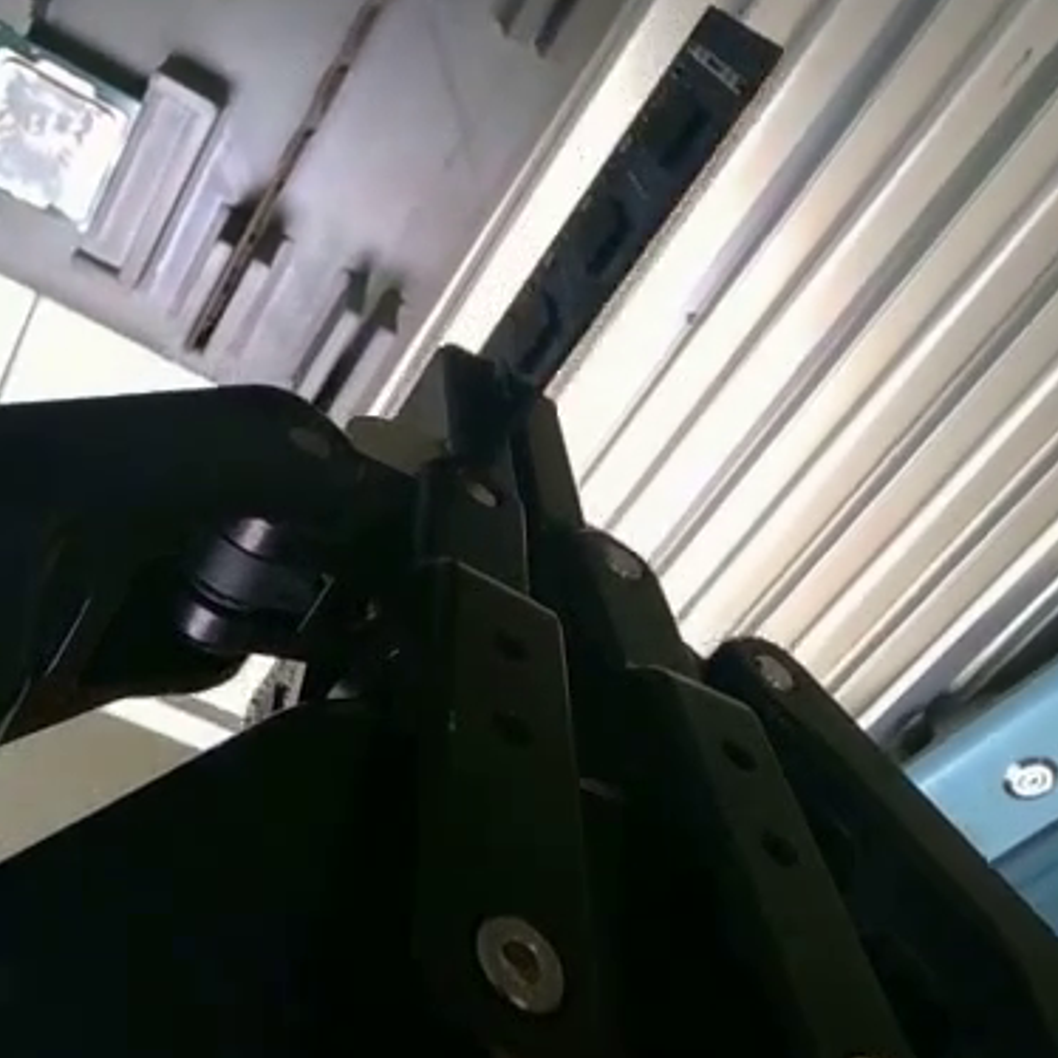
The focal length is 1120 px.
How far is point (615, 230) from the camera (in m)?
0.139
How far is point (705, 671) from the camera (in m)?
0.116
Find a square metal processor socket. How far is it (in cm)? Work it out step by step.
Position in the image: (43, 134)
Edges: (11, 192), (73, 68)
Span in pixels = √((73 - 11)² + (192 - 68)²) = 139 px
Real span ≈ 3.5 cm
Distance = focal length · real span / span in pixels = 1120 · 3.5 / 139 = 28.2 cm
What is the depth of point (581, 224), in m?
0.144
